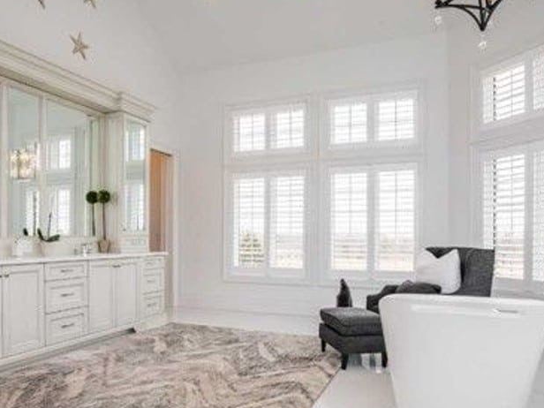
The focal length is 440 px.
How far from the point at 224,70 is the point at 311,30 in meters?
1.52

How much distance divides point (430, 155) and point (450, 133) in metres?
0.35

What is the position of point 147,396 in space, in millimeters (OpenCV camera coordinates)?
(-888, 1363, 2977)

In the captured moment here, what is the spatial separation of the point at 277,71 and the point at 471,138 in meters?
2.90

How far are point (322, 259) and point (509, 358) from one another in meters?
4.27

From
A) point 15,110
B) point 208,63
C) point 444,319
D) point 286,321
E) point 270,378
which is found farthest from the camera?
point 208,63

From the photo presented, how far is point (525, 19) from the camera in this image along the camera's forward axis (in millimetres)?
4938

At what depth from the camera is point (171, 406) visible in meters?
2.80

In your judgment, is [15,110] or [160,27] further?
[160,27]

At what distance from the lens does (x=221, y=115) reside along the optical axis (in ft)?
23.1

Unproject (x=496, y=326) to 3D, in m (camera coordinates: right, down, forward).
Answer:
(1.01, 0.56, 2.01)

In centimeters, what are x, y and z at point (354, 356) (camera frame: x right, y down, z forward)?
(77, 144, 408)

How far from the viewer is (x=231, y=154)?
6923 millimetres

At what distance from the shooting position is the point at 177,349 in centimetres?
428

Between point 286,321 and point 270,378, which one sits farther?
point 286,321

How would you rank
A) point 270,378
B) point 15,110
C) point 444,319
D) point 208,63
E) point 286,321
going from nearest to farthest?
point 444,319 → point 270,378 → point 15,110 → point 286,321 → point 208,63

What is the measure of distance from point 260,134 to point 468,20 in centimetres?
303

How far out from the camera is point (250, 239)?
6.73m

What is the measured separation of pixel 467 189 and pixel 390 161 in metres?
1.05

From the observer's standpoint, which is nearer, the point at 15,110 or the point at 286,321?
the point at 15,110

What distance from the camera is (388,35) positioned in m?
6.17

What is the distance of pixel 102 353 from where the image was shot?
13.3 ft

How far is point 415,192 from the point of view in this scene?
592cm
